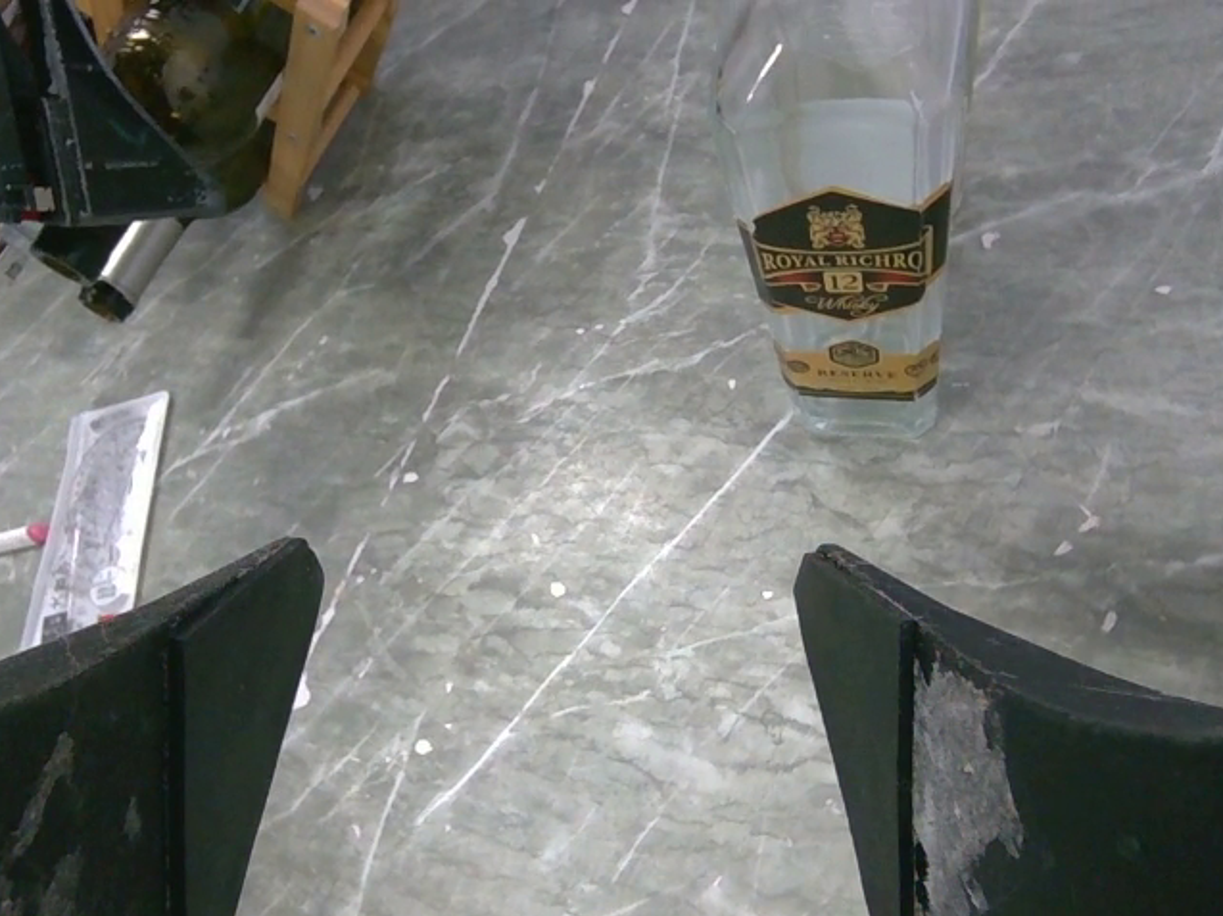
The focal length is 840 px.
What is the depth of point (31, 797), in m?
0.075
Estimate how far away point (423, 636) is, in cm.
40.7
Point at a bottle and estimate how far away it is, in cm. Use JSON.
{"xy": [841, 75], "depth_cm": 21.1}
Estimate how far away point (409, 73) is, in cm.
61.2
